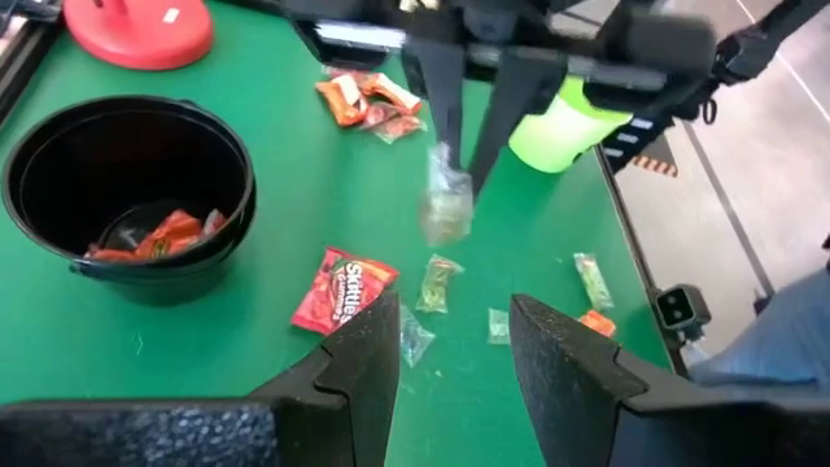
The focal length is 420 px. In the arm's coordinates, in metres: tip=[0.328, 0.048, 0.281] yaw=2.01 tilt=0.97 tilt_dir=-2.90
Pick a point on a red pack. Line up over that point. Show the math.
Red pack: at (353, 278)
Where the gripper would land: (333, 453)
Offset right in the image ≈ -0.001 m
Offset up in the image ≈ 0.148 m
Image right, in the arm's axes = (cos(yaw), sin(yaw)) = (cos(2.01), sin(2.01)) = (-0.425, 0.905)
Image up, in the arm's axes = (-sin(yaw), cos(yaw)) = (-0.905, -0.425)
Move = offset right × image right + offset up × image up = -0.001 × (-0.425, 0.905) + 0.148 × (-0.905, -0.425) = (-0.134, -0.064) m
New position = tip + move = (0.328, 0.048) + (-0.134, -0.064) = (0.194, -0.016) m
Distance to move = √((-0.134)² + (-0.064)²) = 0.148 m
Already lined up (within 0.02 m)? 0.148 ≥ 0.02, so no
